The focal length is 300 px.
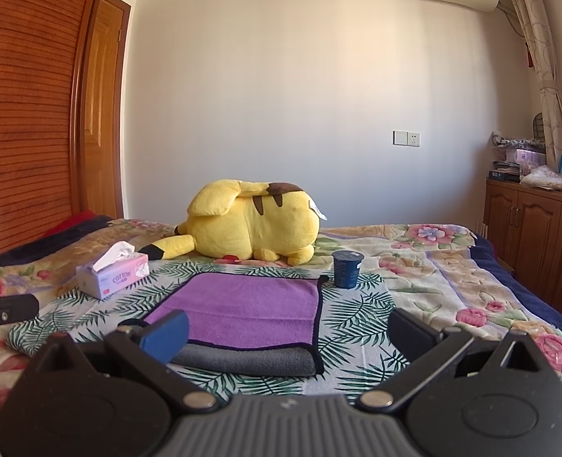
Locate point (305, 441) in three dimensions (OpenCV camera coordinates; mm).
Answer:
(4, 37, 43)

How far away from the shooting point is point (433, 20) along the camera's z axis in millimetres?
1414

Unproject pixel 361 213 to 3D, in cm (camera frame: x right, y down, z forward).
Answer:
(48.6, -9.5, 178.9)

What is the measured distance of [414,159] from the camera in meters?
1.662

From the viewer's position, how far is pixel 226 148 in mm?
1826

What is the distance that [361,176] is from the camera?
1742 mm

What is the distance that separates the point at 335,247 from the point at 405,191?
101.7 cm

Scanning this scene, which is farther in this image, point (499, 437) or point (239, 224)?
point (239, 224)

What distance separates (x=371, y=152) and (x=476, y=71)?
954 millimetres

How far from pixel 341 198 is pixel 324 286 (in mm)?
1240

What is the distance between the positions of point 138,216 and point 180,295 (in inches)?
67.88

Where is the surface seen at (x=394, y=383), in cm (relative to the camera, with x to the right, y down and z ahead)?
(2.6, 3.5, 5.9)

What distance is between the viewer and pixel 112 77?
5.516 ft

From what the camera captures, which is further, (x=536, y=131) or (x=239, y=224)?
(x=536, y=131)

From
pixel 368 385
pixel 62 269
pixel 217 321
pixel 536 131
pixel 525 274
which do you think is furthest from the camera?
pixel 536 131

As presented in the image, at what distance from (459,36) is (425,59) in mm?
346

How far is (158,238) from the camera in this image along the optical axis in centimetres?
99.4

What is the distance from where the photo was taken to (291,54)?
5.345ft

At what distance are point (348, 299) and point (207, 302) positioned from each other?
0.266 metres

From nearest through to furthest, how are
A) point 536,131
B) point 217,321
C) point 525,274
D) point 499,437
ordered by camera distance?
point 499,437, point 217,321, point 525,274, point 536,131

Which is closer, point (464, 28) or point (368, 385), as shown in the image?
point (368, 385)

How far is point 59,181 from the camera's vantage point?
0.868m

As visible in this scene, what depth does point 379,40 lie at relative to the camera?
1523 millimetres
